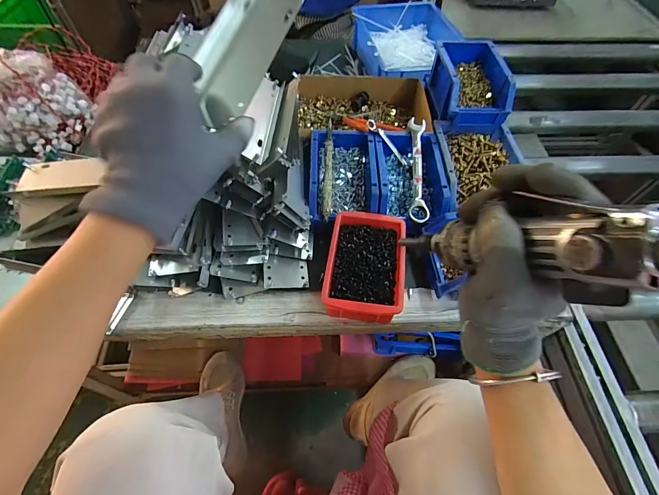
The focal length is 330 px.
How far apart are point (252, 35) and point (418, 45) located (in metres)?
0.57

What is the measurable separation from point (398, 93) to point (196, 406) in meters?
0.67

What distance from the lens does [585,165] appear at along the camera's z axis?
0.67 m

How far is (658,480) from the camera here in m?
0.36

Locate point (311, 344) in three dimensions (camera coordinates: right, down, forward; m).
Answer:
(-0.043, 0.227, 0.769)

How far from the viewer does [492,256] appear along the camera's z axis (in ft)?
0.64

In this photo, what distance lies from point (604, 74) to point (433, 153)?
86.1 centimetres

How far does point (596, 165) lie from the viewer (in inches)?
26.19

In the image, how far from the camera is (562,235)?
17.3cm

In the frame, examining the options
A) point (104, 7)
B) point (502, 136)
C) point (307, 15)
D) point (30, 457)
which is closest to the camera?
point (30, 457)

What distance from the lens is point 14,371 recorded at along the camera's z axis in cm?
19.7

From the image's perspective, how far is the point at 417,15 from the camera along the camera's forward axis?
0.82 metres

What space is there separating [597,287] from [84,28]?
234.7 centimetres

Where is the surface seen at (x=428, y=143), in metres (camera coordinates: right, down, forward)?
(0.162, -0.170, 0.535)

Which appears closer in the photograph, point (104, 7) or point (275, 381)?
point (275, 381)

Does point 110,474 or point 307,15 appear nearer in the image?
point 110,474

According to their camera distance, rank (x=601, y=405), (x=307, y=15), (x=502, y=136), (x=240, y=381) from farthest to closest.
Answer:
(x=307, y=15) > (x=240, y=381) > (x=502, y=136) > (x=601, y=405)

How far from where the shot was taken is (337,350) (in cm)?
77.5

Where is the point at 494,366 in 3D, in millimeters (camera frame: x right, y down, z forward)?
(118, 85, 233)

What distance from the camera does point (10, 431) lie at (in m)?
0.19

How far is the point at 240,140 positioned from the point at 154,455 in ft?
0.89

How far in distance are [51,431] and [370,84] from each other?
67.2 centimetres
